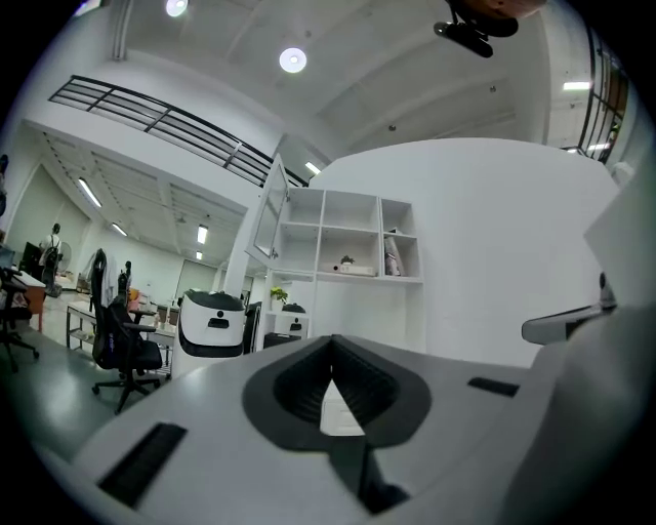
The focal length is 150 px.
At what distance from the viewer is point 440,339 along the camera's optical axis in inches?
35.34

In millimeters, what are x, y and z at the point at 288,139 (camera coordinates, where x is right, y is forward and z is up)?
(-1065, 3322, 3152)

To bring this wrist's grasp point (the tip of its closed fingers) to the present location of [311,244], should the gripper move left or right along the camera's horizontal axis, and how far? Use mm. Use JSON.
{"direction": "left", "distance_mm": 156}

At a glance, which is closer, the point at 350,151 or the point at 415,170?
the point at 415,170

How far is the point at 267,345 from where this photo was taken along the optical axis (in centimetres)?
80.9

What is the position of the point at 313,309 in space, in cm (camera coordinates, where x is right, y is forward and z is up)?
(-9.6, 86.4, -26.8)

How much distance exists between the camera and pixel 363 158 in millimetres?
2123

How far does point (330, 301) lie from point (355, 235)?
0.916 metres

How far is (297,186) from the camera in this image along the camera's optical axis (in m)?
3.201

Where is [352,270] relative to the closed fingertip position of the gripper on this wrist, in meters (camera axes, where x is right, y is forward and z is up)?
(0.124, 0.807, 0.006)

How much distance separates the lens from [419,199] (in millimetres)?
1320

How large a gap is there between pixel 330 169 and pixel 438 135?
142.64 inches

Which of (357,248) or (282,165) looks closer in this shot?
(282,165)

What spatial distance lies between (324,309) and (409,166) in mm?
1911

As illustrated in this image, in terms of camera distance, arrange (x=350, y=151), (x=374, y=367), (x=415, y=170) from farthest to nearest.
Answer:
(x=350, y=151), (x=415, y=170), (x=374, y=367)

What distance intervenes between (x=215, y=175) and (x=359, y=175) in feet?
6.827

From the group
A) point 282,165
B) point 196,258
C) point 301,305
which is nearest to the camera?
point 282,165

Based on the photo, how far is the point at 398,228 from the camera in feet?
4.156

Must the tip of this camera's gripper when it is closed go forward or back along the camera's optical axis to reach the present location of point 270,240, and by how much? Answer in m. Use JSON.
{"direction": "forward", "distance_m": 0.752}

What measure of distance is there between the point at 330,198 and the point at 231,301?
116.9 cm

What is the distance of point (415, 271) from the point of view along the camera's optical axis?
0.999m

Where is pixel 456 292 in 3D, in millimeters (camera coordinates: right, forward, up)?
(903, 920, -218)

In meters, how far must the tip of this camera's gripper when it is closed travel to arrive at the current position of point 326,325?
1.665

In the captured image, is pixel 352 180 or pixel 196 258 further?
pixel 196 258

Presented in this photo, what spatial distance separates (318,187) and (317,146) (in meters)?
1.804

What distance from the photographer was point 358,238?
3.671ft

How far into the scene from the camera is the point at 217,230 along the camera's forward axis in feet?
10.557
